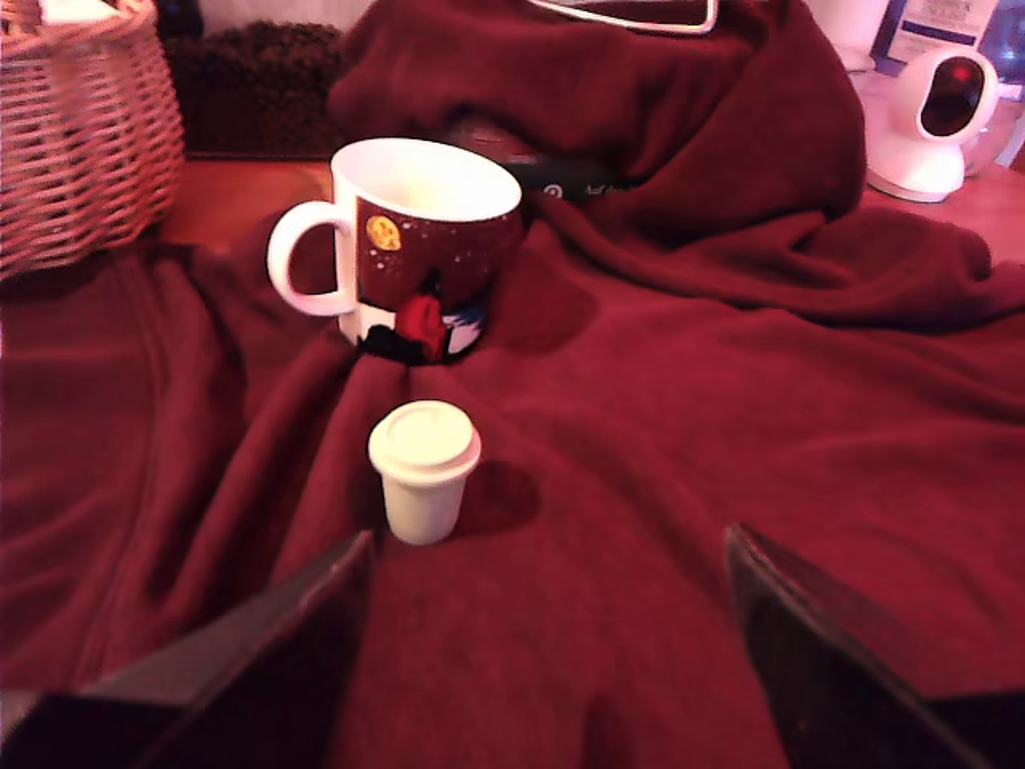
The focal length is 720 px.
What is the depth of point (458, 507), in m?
0.254
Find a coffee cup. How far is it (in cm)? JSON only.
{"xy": [422, 287], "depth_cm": 30.9}
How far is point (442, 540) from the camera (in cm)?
25.5
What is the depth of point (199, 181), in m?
0.489
